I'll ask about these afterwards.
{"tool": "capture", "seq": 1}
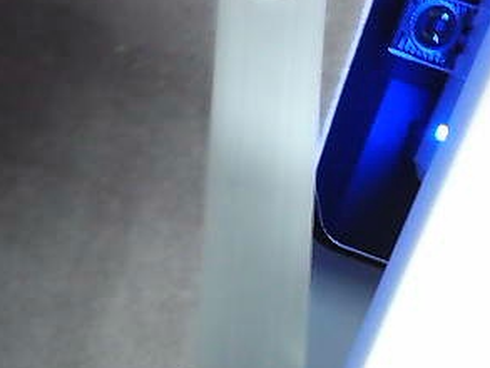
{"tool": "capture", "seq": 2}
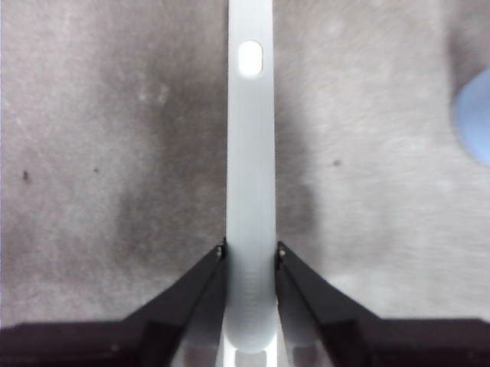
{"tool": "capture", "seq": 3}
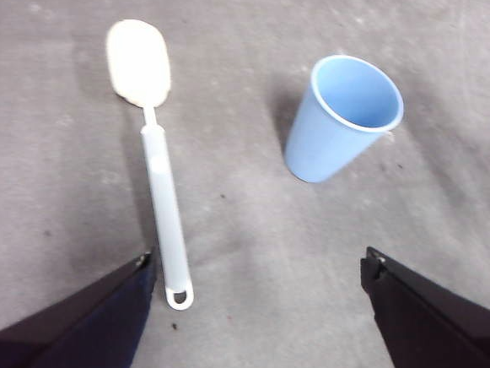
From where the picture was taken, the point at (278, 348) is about 306 millimetres away.
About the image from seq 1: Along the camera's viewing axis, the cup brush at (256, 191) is 113 millimetres out.
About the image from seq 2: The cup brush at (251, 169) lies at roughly 122 millimetres from the camera.
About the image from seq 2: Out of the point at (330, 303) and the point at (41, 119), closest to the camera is the point at (330, 303).
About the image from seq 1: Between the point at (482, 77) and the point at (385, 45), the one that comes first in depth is the point at (482, 77).
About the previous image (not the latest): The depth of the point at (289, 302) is 103 millimetres.
